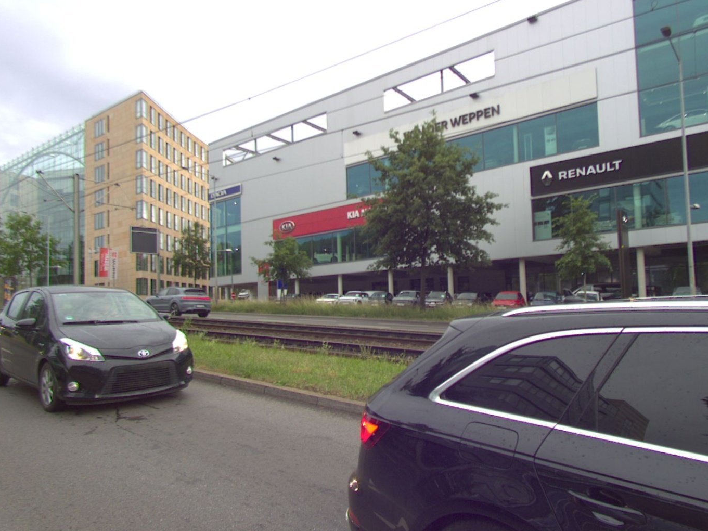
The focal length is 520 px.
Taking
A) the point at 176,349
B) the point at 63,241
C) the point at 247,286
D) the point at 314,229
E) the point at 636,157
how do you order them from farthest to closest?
the point at 63,241 → the point at 247,286 → the point at 314,229 → the point at 636,157 → the point at 176,349

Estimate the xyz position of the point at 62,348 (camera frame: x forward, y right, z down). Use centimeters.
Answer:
(622, -338, 94)

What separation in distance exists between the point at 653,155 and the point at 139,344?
108 ft

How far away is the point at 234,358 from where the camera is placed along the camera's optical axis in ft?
32.3

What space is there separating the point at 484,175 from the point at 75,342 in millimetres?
35590

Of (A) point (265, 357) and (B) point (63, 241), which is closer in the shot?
(A) point (265, 357)

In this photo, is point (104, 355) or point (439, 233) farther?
point (439, 233)

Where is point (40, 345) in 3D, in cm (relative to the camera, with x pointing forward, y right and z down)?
(658, -384, 96)

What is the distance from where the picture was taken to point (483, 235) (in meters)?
32.2

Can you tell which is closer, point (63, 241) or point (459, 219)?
point (459, 219)

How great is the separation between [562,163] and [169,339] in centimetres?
3290

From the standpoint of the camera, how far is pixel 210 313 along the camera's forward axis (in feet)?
93.9

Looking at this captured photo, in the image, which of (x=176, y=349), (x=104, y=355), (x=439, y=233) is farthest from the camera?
(x=439, y=233)

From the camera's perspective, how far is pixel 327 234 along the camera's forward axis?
1945 inches

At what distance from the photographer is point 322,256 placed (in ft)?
214

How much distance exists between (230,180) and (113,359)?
183ft

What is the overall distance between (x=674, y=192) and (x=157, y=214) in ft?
219

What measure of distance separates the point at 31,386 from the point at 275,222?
47968 millimetres

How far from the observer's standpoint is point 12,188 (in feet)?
94.8

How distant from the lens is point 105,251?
239 ft

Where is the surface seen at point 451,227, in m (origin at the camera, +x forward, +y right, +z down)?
(27.91, 5.32, -2.02)

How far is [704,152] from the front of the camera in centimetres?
2897

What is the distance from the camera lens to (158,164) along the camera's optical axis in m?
78.6
